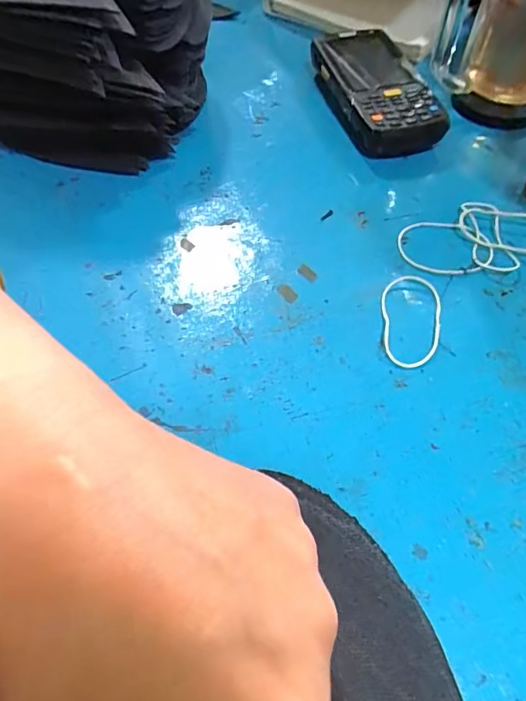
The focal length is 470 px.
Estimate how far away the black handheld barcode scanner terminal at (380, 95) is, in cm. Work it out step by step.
Edge pixels: (329, 35), (418, 153)
True span ≈ 12.3 cm
Span in the image = √((418 - 329)² + (153 - 35)²) = 148 px
Depth = focal length · true span / span in the image = 470 · 12.3 / 148 = 39.1 cm
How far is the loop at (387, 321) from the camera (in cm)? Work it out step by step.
Edge pixels: (410, 275), (410, 370)
True span ≈ 5.6 cm
Span in the image = 370 - 275 = 95 px
Depth = focal length · true span / span in the image = 470 · 5.6 / 95 = 27.7 cm
